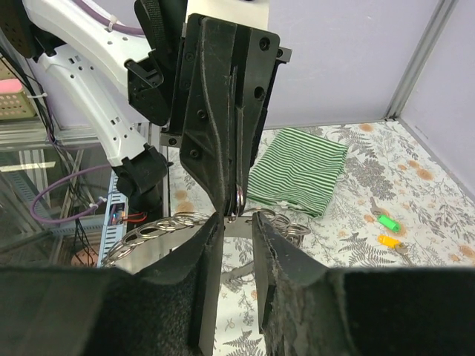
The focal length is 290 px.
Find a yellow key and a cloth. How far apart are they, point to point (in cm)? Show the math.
Yellow key: at (388, 241), depth: about 59.0 cm
Cloth: at (294, 177), depth: about 68.8 cm
Difference across the image: about 21.9 cm
Depth difference = 68.8 - 59.0 = 9.8 cm
Straight-line distance = sqrt(difference across the image^2 + depth difference^2) = sqrt(21.9^2 + 9.8^2) = 24.0 cm
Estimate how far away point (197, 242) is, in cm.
10.1
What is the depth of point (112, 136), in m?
0.475
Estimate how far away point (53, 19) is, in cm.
35.4
